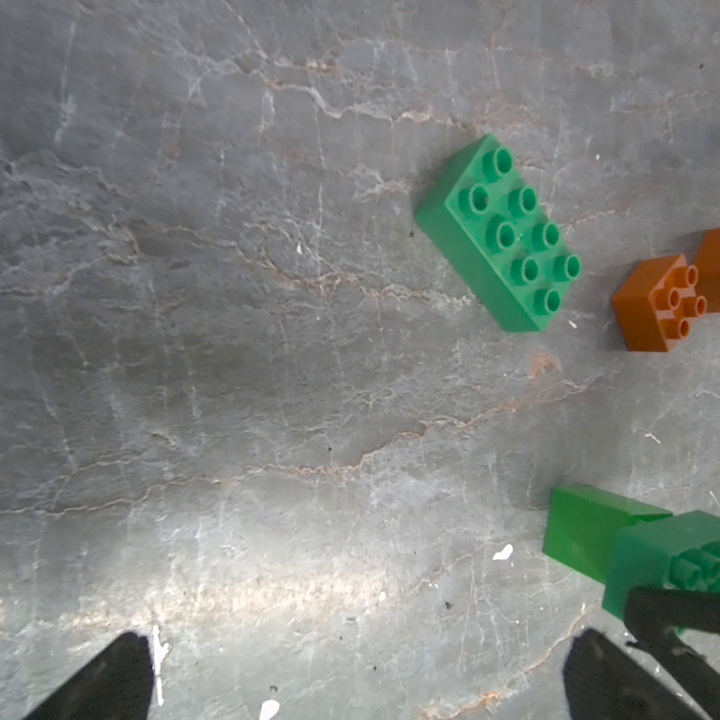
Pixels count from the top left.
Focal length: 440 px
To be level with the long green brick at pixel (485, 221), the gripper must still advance 4.0 inches.
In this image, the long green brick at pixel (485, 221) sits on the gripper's right.
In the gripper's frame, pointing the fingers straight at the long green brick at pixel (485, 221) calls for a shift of 1.8 inches to the right and 2.8 inches up.
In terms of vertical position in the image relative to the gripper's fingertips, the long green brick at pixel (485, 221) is further up.
